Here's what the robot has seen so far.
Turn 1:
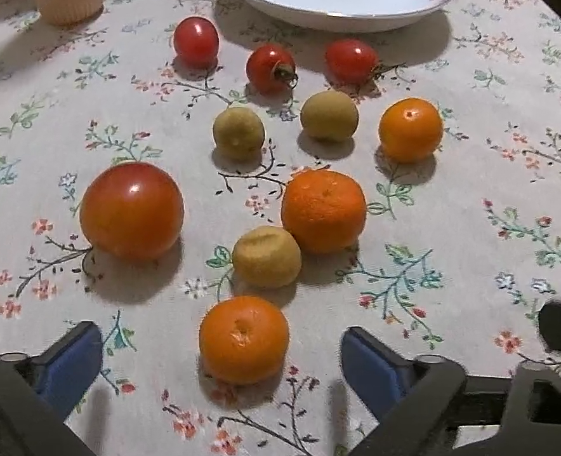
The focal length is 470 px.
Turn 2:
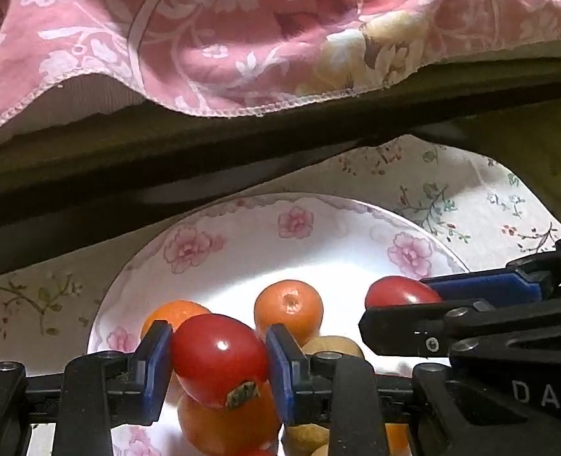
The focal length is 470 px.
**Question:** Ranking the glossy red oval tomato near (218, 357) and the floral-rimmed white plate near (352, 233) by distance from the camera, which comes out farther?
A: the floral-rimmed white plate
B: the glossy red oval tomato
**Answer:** A: the floral-rimmed white plate

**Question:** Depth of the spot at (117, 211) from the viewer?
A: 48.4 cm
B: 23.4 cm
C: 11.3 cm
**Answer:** B: 23.4 cm

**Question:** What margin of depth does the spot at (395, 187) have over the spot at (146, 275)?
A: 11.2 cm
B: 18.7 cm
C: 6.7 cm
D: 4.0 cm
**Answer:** C: 6.7 cm

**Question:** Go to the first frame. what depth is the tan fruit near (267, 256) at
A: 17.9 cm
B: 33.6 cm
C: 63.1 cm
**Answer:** A: 17.9 cm

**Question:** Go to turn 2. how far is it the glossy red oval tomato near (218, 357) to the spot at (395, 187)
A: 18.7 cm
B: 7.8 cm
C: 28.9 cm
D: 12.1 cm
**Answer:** A: 18.7 cm

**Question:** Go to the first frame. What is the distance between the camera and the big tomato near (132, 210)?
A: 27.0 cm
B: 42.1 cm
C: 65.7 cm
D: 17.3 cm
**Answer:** D: 17.3 cm

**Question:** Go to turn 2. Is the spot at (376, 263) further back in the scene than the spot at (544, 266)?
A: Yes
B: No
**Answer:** A: Yes

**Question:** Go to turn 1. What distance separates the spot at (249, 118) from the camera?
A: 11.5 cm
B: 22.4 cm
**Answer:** B: 22.4 cm

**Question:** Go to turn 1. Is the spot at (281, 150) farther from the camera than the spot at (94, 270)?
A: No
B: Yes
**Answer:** B: Yes

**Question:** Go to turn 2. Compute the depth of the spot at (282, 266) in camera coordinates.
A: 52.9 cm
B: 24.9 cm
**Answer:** B: 24.9 cm

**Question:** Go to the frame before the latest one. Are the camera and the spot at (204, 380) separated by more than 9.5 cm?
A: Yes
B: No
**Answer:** A: Yes

